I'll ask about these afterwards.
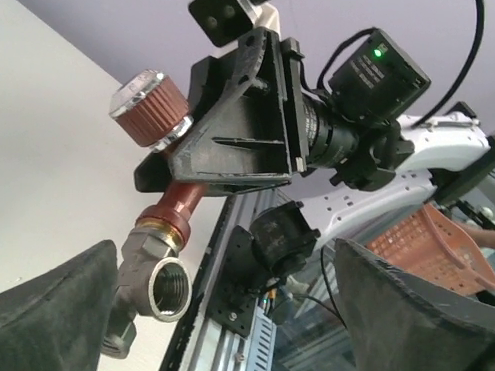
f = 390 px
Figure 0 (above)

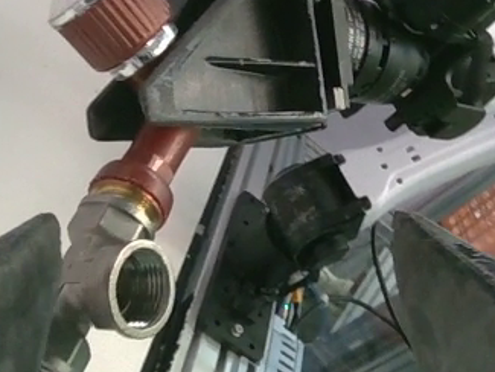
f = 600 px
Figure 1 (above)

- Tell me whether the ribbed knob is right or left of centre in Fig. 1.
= left
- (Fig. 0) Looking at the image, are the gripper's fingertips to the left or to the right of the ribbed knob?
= right
